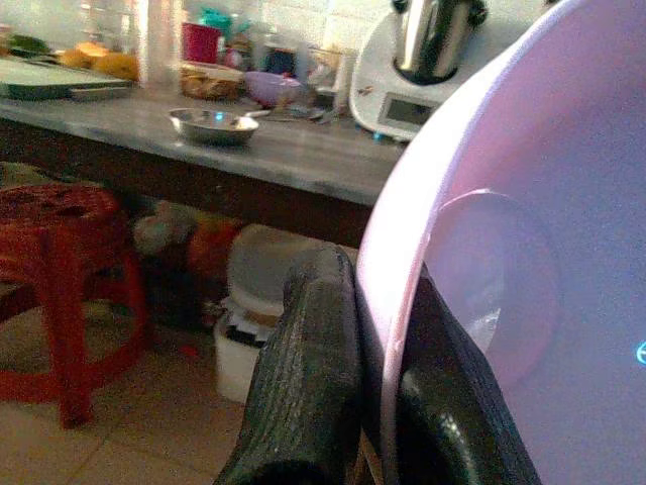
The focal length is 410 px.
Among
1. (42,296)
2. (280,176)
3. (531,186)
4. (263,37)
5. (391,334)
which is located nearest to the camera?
(391,334)

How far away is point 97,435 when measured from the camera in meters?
0.883

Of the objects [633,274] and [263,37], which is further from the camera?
[263,37]

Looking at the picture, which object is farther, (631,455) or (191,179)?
(191,179)

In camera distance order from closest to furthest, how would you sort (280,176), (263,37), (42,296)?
(280,176), (42,296), (263,37)

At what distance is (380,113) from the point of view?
817 mm

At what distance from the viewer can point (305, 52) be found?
1.070 m

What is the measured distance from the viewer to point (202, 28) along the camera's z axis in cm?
97.2

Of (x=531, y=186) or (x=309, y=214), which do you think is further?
(x=309, y=214)

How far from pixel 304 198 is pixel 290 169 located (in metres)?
0.042

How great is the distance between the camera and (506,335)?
131mm

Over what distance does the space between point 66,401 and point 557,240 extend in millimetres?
1027

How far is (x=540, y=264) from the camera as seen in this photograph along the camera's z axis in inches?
5.15

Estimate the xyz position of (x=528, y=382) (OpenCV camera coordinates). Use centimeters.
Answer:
(6.7, 4.7, 13.3)

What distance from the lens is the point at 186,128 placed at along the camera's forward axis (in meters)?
0.542

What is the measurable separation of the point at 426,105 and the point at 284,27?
482 mm

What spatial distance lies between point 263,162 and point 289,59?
0.638 metres

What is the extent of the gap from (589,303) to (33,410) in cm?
112.8

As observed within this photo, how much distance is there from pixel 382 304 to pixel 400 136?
2.549ft

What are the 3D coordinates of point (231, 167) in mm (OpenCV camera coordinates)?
(-114, -88, 511)

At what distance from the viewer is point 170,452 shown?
87.1 centimetres

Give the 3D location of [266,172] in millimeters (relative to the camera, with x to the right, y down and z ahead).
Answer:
(-68, -80, 501)

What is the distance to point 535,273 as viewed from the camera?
13.1cm
